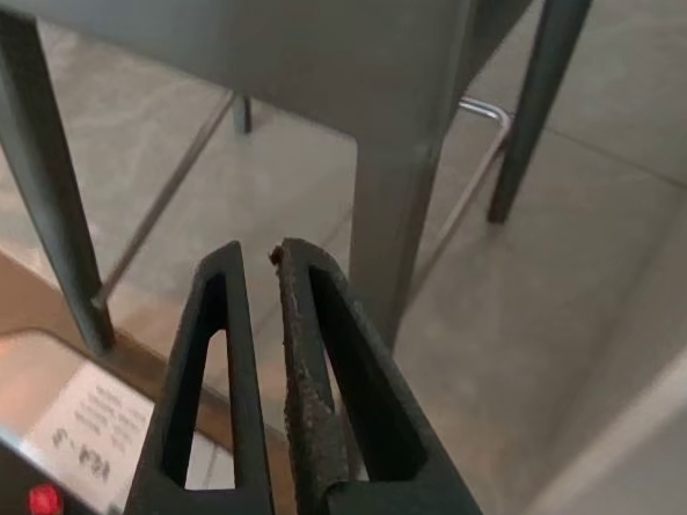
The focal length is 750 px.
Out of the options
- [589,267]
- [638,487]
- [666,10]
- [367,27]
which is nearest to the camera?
[367,27]

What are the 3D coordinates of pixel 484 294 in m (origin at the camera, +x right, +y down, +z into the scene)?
(0.170, 0.047, 0.973)

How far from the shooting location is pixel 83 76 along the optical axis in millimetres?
1176

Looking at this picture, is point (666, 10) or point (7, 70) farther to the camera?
point (666, 10)

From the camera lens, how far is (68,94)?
1.161 metres

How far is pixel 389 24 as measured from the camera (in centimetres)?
33.0

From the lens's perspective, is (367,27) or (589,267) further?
(589,267)

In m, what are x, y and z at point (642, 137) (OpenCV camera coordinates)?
(0.406, -0.165, 1.126)

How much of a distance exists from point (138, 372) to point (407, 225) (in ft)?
1.843

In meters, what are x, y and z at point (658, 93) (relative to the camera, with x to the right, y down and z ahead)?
(0.445, -0.236, 1.176)

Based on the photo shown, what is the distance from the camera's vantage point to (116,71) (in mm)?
1188

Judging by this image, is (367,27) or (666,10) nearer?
(367,27)

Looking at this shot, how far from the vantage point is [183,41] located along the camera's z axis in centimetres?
39.4

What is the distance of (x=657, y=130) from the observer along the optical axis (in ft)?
3.722

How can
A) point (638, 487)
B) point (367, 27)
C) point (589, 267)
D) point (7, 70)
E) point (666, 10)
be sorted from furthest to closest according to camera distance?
point (666, 10), point (589, 267), point (638, 487), point (7, 70), point (367, 27)

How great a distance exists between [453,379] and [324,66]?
0.608 m

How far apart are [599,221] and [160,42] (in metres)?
0.770

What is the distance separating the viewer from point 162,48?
40.5 centimetres

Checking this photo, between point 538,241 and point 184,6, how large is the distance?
733 mm

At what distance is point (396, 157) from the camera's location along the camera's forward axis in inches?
15.64

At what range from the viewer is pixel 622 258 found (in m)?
1.011

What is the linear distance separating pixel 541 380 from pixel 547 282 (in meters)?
0.136

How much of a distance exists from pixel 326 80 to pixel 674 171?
0.846 metres
